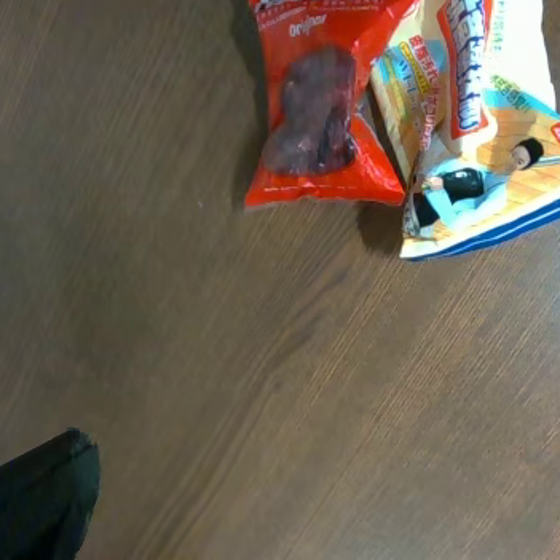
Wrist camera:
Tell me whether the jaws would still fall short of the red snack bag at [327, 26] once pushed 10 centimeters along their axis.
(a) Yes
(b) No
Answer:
(a)
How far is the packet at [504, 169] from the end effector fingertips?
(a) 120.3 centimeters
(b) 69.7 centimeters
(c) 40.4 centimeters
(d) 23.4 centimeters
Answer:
(d)
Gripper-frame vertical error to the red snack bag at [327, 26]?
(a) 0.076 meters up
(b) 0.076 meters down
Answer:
(a)
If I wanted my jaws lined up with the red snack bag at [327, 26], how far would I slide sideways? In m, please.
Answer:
0.010 meters to the left
